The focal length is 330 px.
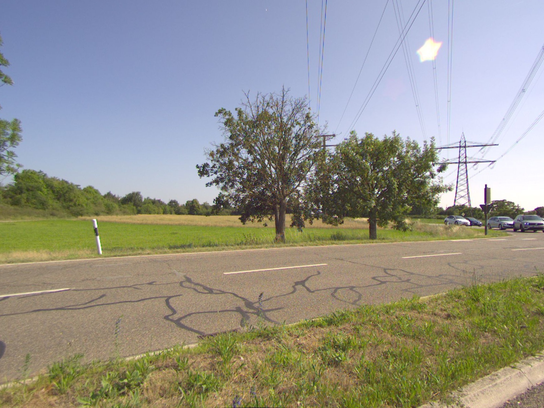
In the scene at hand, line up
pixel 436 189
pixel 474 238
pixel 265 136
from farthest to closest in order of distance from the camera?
pixel 436 189
pixel 474 238
pixel 265 136

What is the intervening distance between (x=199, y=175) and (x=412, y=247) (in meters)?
9.93

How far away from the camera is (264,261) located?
28.9ft

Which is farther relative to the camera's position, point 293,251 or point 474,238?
point 474,238

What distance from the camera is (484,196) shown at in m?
25.2

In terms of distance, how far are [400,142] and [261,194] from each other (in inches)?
331

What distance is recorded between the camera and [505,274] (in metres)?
6.83

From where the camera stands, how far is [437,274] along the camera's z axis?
7487 millimetres

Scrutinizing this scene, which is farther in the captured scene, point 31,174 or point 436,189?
point 31,174

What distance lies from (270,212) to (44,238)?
46.4ft

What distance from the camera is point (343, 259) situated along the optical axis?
945cm

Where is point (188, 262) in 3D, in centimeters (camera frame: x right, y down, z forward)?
(-207, 140, 825)

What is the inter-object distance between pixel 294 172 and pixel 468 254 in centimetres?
802

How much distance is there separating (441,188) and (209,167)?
42.3 ft

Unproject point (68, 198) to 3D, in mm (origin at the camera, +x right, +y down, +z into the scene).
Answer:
(-47906, -1364, 76615)

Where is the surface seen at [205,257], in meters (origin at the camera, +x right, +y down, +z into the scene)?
(-1.82, 1.41, 9.03)

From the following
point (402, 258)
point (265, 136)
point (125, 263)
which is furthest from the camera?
point (265, 136)

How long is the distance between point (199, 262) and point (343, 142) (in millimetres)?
11937

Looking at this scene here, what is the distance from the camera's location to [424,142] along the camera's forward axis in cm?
1894

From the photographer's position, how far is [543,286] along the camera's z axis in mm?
6185

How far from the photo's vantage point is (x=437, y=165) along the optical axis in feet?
58.7

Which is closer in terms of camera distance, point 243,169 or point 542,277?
point 542,277

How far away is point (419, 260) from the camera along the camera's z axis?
957 cm
